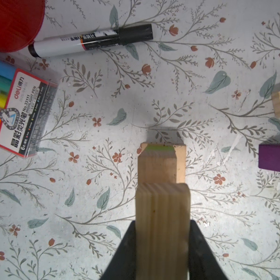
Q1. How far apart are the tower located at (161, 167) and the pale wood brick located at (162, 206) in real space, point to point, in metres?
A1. Looks like 0.04 metres.

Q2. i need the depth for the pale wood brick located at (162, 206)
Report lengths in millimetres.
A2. Approximately 82 millimetres.

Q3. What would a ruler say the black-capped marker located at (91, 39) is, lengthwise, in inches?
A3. Probably 6 inches.

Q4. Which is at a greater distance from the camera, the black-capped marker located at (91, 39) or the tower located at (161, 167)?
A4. That would be the black-capped marker.

